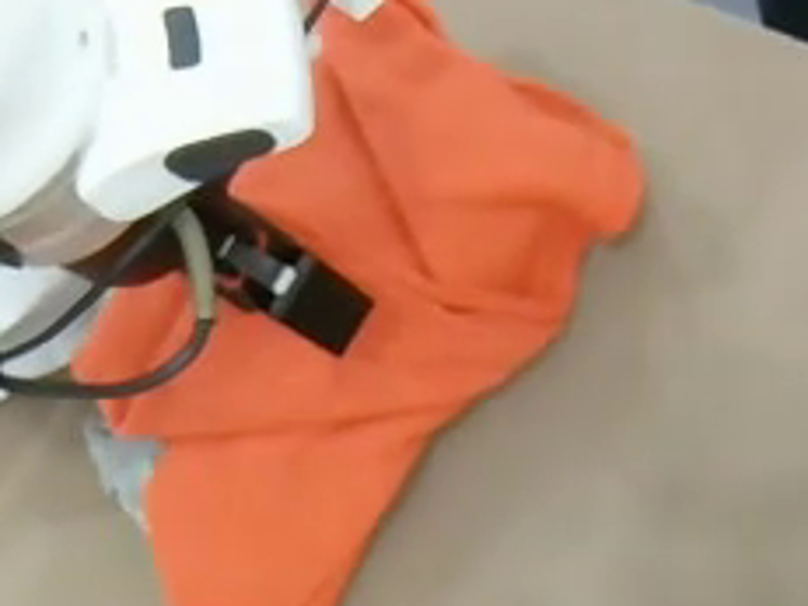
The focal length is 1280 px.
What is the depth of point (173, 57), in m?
0.336
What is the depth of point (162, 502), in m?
0.547
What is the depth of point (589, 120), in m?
0.565
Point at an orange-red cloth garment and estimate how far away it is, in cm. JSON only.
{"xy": [456, 183], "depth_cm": 52.7}
